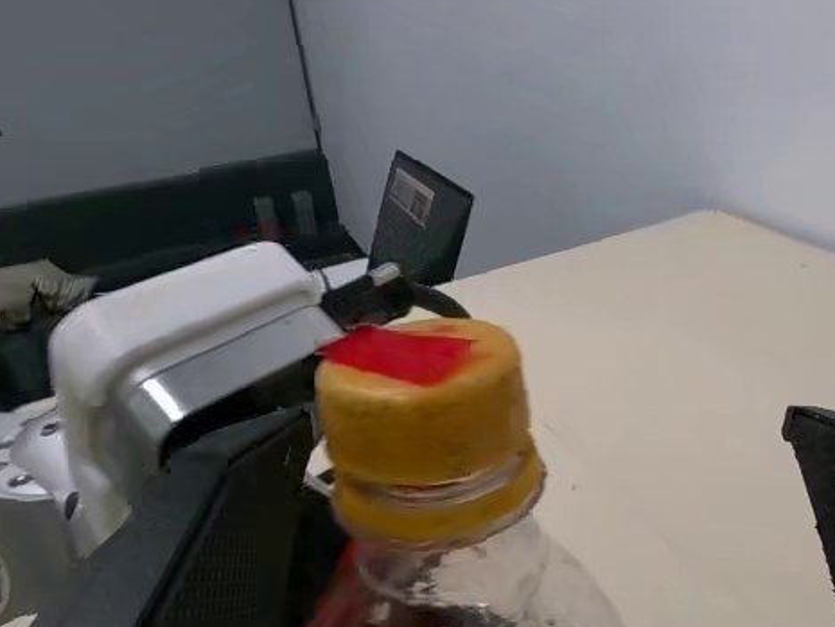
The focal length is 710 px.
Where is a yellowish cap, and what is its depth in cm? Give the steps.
Location: (401, 433)
Edge pixels: (327, 445), (528, 413)
Size in pixels = sqrt((528 - 327)^2 + (445 - 413)^2) = 204 px
Physical size: about 2.6 cm
Distance = focal length * physical size / size in pixels = 710 * 2.6 / 204 = 9.0 cm
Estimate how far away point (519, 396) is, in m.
0.093
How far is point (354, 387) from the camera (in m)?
0.086
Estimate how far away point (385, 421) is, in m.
0.084
